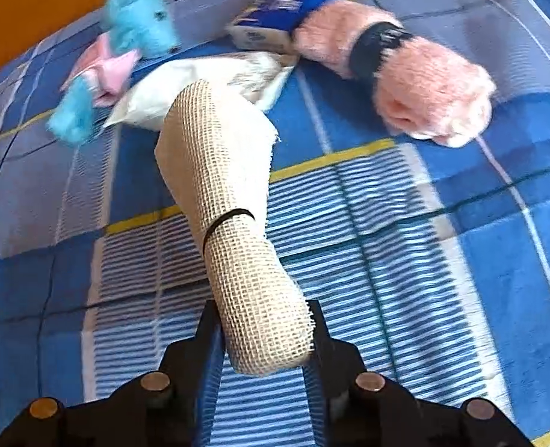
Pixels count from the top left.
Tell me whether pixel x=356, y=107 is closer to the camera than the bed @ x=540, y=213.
No
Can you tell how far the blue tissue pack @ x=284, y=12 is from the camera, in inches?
8.7 inches
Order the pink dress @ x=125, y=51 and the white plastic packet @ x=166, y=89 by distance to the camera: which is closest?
The white plastic packet
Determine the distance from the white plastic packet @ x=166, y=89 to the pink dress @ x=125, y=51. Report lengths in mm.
87 millimetres
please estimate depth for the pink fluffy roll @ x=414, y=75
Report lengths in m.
0.150 metres
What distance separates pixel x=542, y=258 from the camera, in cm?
12.7 centimetres
